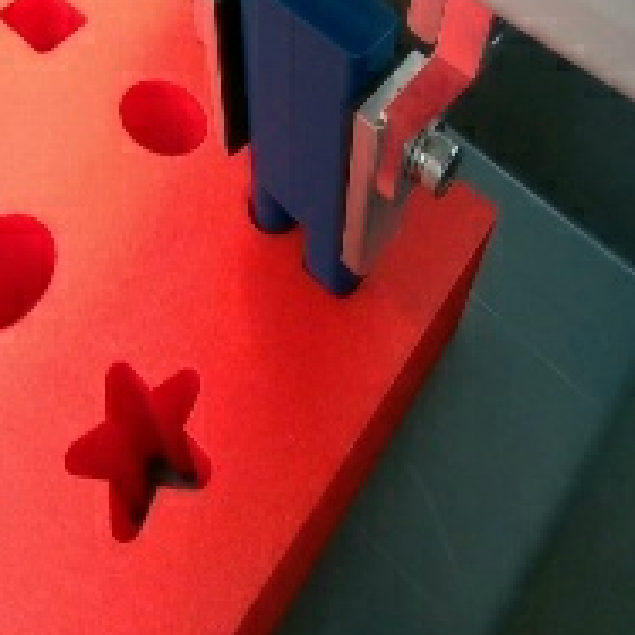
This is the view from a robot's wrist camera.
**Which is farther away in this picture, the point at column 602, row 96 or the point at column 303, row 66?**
The point at column 602, row 96 is further away.

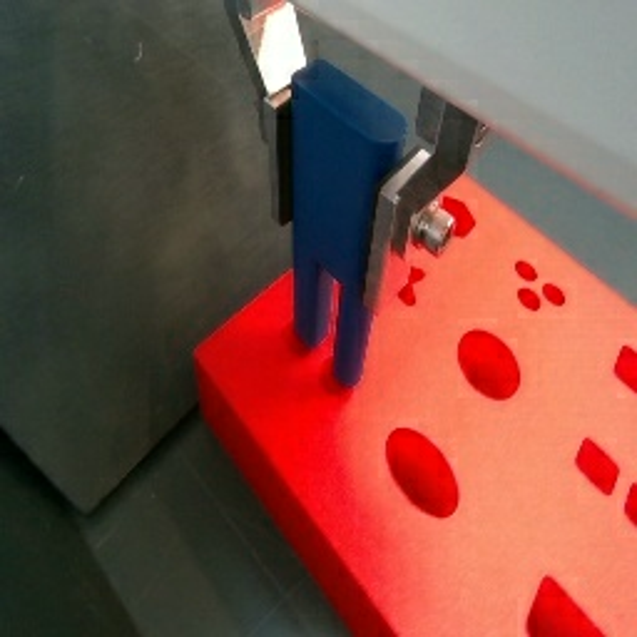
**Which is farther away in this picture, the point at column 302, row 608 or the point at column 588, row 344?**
The point at column 588, row 344 is further away.

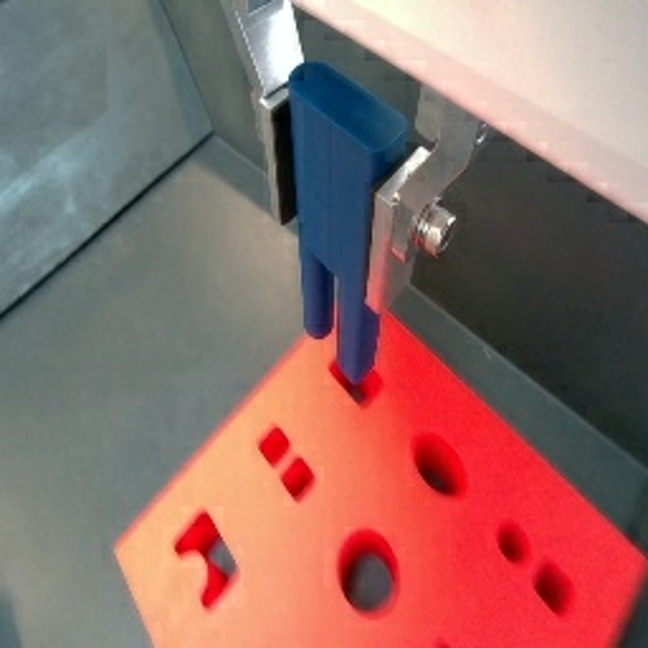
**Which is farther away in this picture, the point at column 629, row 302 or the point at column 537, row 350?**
The point at column 537, row 350 is further away.

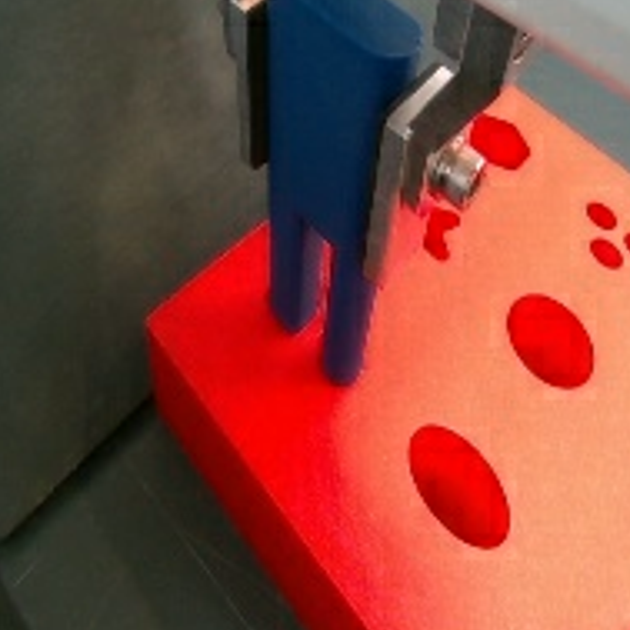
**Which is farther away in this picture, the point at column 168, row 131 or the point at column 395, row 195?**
The point at column 168, row 131 is further away.

